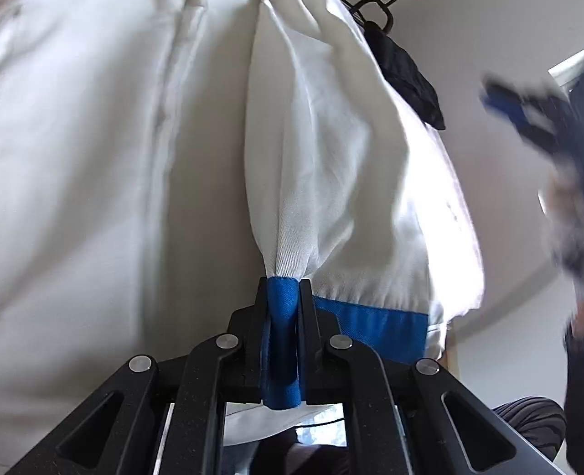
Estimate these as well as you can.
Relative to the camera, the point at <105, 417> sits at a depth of 0.051 m.
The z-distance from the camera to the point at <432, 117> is 0.602 m.
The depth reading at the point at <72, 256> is 0.096 m.
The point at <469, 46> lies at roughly 0.960 m from the camera.
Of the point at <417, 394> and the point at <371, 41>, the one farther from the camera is the point at <371, 41>.
